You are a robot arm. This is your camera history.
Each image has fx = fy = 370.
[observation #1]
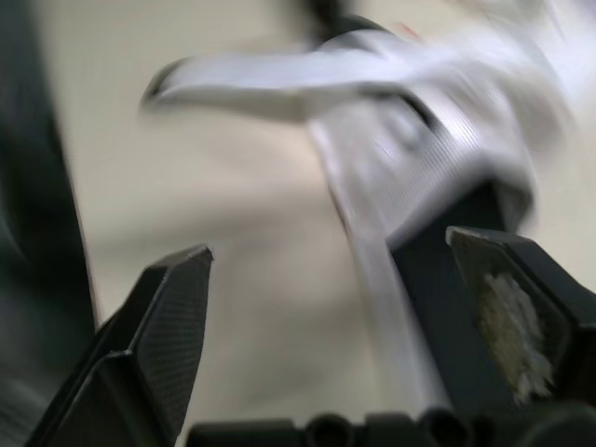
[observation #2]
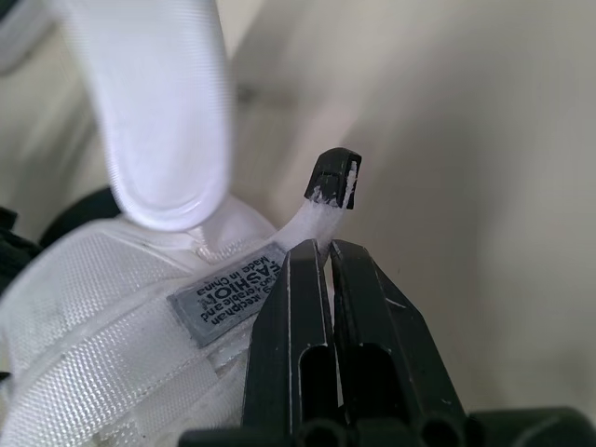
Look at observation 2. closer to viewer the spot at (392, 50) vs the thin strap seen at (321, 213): the thin strap seen at (321, 213)
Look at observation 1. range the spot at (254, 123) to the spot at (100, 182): 76 mm
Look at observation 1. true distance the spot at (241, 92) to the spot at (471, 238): 139 mm
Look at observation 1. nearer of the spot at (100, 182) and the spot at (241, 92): the spot at (100, 182)
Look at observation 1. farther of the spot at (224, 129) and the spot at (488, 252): the spot at (224, 129)
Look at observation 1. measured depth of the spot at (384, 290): 171 mm
